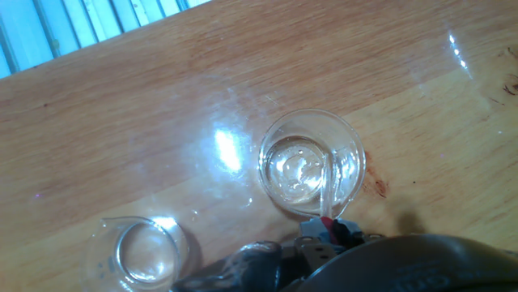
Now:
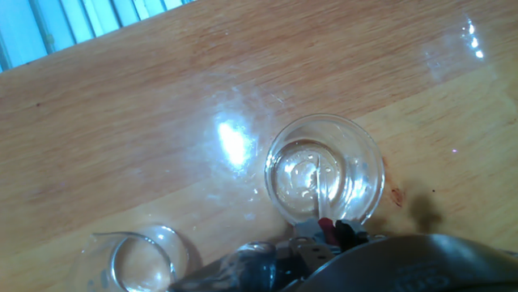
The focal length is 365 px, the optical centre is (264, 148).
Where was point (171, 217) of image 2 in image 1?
[172, 209]
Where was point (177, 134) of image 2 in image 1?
[176, 132]
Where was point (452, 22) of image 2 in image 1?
[429, 27]
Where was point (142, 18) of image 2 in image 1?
[142, 24]
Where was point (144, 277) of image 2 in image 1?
[147, 265]
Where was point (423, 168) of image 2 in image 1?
[404, 161]
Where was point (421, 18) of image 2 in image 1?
[401, 23]
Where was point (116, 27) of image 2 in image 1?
[118, 33]
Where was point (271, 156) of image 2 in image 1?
[264, 152]
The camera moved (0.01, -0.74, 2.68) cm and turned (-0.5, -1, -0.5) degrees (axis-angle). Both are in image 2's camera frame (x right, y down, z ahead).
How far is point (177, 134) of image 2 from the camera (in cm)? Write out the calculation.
In image 1: (176, 132)
Lens distortion: small
Without the rotation = (176, 132) rotated by (0.5, 1, 0.5) degrees = (183, 128)
Parallax in x = 183 − 177 = 6 px, too small to triangulate
Estimated depth ≈ 34.6 cm
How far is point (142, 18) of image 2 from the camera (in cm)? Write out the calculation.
In image 1: (142, 24)
Lens distortion: small
Without the rotation = (142, 24) rotated by (0.5, 1, 0.5) degrees = (150, 20)
Parallax in x = 150 − 142 = 8 px, too small to triangulate
Estimated depth ≈ 35.8 cm
